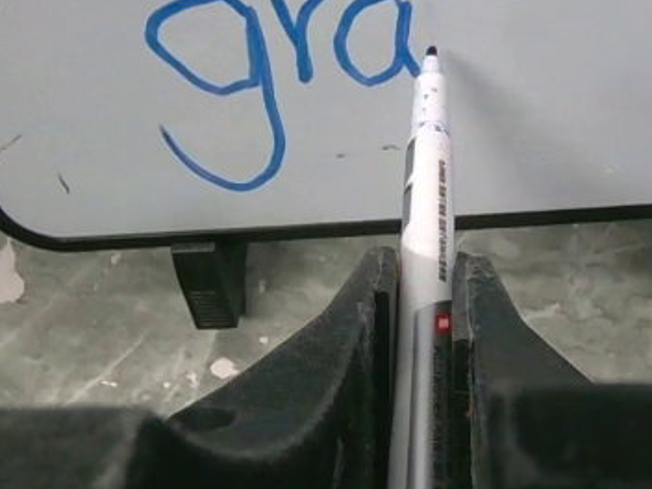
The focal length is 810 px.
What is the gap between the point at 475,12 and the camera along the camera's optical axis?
0.636 feet

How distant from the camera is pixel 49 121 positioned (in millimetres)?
229

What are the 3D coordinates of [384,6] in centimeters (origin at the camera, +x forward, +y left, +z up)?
(19.5, -1.5, 5.9)

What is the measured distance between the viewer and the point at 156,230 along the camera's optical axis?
0.253m

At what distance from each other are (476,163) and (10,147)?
129 millimetres

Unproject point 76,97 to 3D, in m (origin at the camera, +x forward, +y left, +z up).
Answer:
(0.223, 0.064, 0.039)

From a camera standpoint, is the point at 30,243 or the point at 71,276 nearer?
the point at 30,243

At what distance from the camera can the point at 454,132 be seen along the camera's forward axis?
0.719ft

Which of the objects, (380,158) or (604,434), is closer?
(604,434)

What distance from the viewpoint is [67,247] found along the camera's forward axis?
26.1 centimetres

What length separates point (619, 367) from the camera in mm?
253

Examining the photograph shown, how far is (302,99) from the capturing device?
0.711ft

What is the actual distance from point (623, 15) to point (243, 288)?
0.143 m

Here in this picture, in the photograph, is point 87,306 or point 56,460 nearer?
point 56,460

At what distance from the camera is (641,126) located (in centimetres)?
21.2

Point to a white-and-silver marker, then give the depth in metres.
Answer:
[423,199], 0.153 metres

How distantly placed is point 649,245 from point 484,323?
0.585 feet

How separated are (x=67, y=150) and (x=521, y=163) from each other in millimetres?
127
